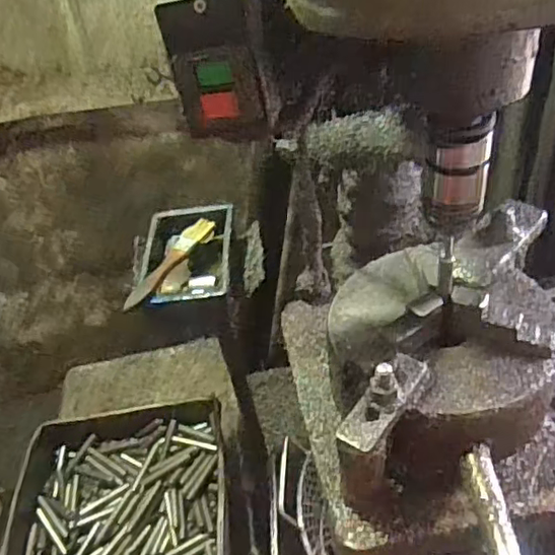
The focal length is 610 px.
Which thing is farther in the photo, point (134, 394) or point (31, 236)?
point (31, 236)

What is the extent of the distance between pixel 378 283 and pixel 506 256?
0.385ft

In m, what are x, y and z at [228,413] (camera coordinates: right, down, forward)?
(-0.081, 0.227, 1.021)

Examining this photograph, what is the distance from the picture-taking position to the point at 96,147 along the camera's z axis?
1368 millimetres

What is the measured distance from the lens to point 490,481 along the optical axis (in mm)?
448

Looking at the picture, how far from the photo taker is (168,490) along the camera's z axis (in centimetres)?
86.2

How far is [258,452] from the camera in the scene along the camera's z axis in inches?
37.45

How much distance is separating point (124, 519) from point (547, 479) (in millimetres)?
595

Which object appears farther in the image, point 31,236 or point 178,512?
point 31,236

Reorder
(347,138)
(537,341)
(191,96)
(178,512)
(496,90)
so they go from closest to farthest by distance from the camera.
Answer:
(496,90) → (191,96) → (537,341) → (347,138) → (178,512)

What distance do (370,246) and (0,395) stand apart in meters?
1.49

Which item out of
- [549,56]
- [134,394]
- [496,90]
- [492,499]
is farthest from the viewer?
[549,56]

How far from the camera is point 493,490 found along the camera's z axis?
443 millimetres

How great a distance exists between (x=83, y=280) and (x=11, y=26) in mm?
697

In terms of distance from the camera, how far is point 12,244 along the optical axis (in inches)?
59.35

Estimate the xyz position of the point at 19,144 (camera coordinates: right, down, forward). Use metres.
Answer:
(-0.560, -0.289, 1.332)

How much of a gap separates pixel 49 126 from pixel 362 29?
1180 millimetres

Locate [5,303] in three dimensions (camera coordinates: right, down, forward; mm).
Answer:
(-724, 70, 1635)

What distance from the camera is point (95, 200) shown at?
1484 millimetres

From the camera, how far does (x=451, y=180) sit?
423mm

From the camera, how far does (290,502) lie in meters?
0.76

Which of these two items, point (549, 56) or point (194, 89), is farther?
point (549, 56)

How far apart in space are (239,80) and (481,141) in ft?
0.54
